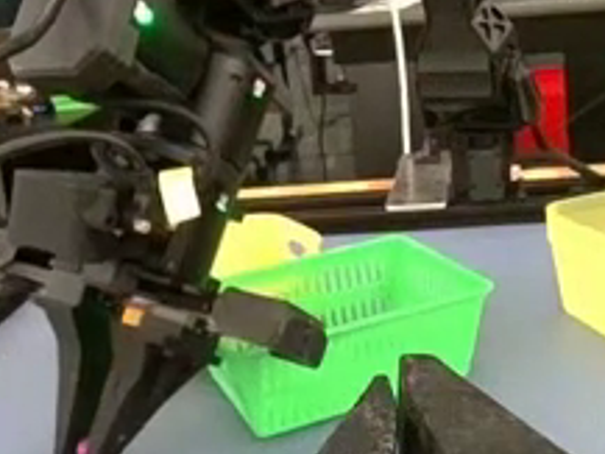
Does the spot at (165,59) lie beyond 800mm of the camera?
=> no
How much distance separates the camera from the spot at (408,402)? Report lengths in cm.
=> Somewhere near 9.0cm.
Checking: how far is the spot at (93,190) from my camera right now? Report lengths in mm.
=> 367mm, roughly.
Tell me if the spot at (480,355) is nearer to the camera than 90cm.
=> yes
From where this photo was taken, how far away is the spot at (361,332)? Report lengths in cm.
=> Looks like 45.8cm.
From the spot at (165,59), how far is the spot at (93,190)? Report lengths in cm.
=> It's about 6.8cm.
